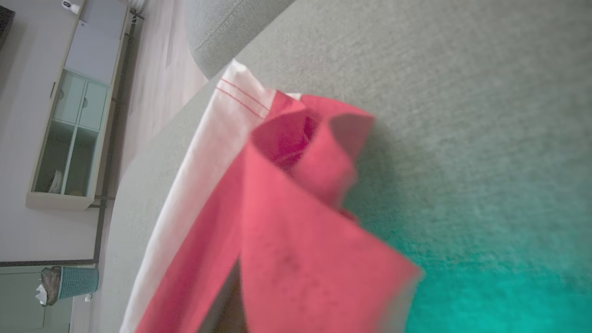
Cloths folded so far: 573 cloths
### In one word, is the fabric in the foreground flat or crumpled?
Crumpled

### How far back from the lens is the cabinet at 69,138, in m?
1.63 m

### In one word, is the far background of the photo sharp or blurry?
Blurry

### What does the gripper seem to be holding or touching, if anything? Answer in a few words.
A pink and white cloth

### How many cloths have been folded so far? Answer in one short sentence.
So far, 573 cloths have been folded.

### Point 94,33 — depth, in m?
1.86 m

